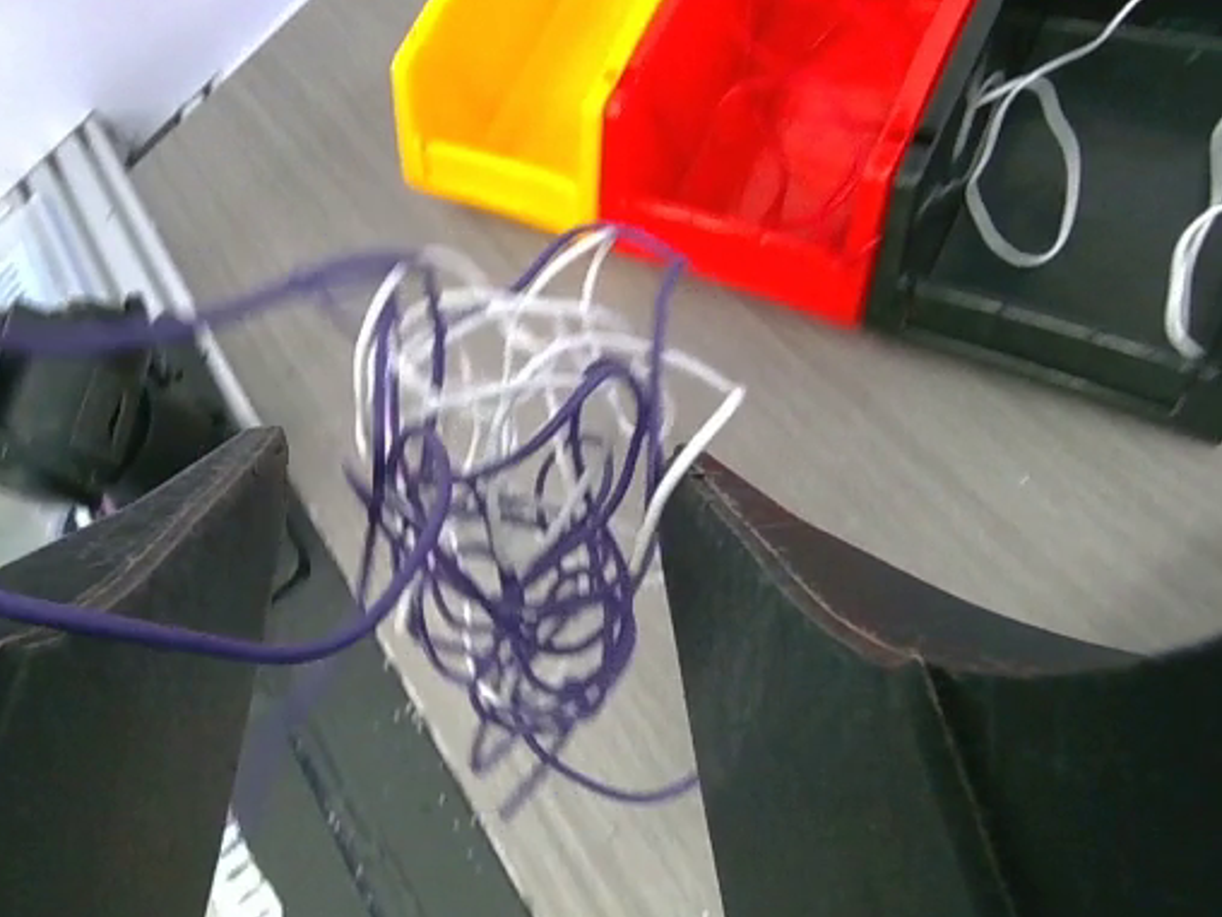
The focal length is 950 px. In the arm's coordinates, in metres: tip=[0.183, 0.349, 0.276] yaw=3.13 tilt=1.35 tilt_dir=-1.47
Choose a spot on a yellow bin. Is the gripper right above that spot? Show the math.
Yellow bin: pixel (506, 73)
Spot straight below the gripper: (770, 662)
Error right in the image ≈ -0.098 m
Error up in the image ≈ 0.308 m
Image right, in the arm's axes = (cos(yaw), sin(yaw)) = (cos(3.13), sin(3.13)) = (-1.000, 0.012)
Image up, in the arm's axes = (-sin(yaw), cos(yaw)) = (-0.012, -1.000)
Move = error right · image right + error up · image up = -0.098 · (-1.000, 0.012) + 0.308 · (-0.012, -1.000) = (0.094, -0.309) m
Goal = tip + move = (0.183, 0.349) + (0.094, -0.309) = (0.277, 0.040) m
Length of the move = √(0.094² + (-0.309)²) = 0.323 m
Lined up (within 0.02 m)? 0.323 ≥ 0.02, so no
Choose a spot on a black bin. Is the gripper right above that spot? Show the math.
Black bin: pixel (1076, 323)
Spot straight below the gripper: (770, 662)
Error right in the image ≈ 0.123 m
Error up in the image ≈ 0.097 m
Image right, in the arm's axes = (cos(yaw), sin(yaw)) = (cos(3.13), sin(3.13)) = (-1.000, 0.012)
Image up, in the arm's axes = (-sin(yaw), cos(yaw)) = (-0.012, -1.000)
Move = error right · image right + error up · image up = 0.123 · (-1.000, 0.012) + 0.097 · (-0.012, -1.000) = (-0.124, -0.096) m
Goal = tip + move = (0.183, 0.349) + (-0.124, -0.096) = (0.059, 0.253) m
Length of the move = √((-0.124)² + (-0.096)²) = 0.157 m
Lined up (within 0.02 m)? 0.157 ≥ 0.02, so no
